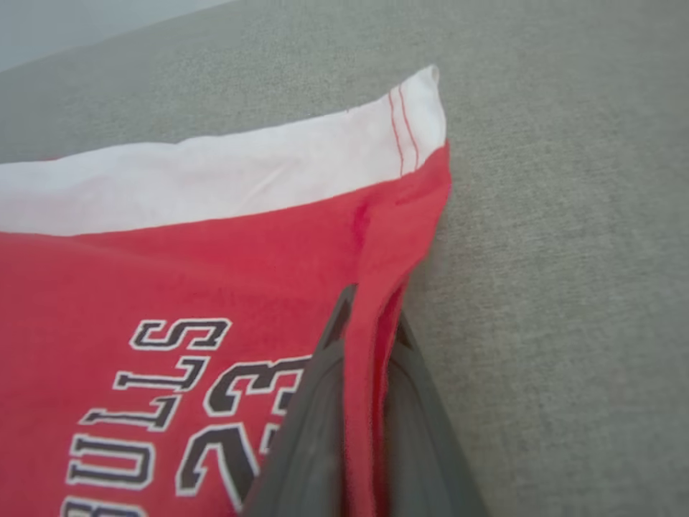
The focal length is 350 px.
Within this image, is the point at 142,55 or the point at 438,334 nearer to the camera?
the point at 438,334

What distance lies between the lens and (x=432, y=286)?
0.349ft

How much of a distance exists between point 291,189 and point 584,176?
104 mm

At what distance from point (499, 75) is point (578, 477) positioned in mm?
152

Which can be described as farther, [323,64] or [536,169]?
[323,64]

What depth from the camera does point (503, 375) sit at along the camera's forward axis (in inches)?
3.52

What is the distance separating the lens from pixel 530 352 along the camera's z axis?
0.297 ft

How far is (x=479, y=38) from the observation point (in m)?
0.167

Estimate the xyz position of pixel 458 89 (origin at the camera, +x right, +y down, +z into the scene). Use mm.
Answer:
(49, -71, 149)

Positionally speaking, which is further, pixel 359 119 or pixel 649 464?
pixel 359 119

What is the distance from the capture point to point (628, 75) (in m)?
0.134

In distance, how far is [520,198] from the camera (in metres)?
0.114

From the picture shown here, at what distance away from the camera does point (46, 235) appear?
0.504 ft

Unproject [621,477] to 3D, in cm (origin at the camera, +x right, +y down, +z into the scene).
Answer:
(6.6, 5.2, 7.2)

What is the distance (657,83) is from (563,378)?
129 millimetres

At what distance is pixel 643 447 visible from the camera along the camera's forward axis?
7.4 centimetres

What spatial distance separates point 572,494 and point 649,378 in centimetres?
3.7

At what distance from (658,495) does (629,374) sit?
29 millimetres

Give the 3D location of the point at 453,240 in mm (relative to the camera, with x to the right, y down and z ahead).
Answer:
(36, -6, 113)

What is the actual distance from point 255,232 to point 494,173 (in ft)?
0.286

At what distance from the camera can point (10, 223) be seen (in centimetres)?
16.3

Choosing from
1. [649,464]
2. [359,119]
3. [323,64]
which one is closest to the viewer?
[649,464]

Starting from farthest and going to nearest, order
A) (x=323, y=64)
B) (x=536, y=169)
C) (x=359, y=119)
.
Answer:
1. (x=323, y=64)
2. (x=359, y=119)
3. (x=536, y=169)
